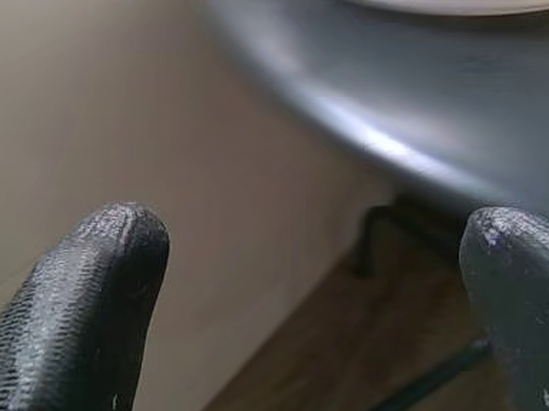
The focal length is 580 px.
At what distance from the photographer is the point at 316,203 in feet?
2.907

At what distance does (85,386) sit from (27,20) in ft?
1.300

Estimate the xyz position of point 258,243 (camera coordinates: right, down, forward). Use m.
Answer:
(-0.023, 0.051, 0.807)

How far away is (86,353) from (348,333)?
89.9 cm

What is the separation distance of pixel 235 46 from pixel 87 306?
239mm

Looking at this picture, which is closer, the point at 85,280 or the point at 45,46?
the point at 85,280

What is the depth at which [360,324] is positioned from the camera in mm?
943

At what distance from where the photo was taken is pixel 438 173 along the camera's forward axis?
208 millimetres

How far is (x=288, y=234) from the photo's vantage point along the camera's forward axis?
0.858 m

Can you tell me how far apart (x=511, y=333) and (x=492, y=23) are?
228mm

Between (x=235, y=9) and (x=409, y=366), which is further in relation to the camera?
(x=409, y=366)

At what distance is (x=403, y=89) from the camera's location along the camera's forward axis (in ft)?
0.805

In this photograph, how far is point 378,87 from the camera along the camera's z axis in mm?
248

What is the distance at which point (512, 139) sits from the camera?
215 mm

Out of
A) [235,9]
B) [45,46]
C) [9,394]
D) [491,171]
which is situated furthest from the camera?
[45,46]

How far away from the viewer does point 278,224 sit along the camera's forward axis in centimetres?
82.6

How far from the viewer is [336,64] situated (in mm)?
265

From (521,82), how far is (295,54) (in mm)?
102

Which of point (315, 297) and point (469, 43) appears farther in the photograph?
point (315, 297)

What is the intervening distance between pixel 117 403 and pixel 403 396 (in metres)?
0.779

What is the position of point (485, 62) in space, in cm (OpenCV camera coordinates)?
(9.4, -6.4, 25.3)

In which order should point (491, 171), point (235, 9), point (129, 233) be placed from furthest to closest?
point (235, 9)
point (491, 171)
point (129, 233)

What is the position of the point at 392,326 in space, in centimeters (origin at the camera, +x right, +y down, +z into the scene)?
(18.7, 19.1, 93.7)
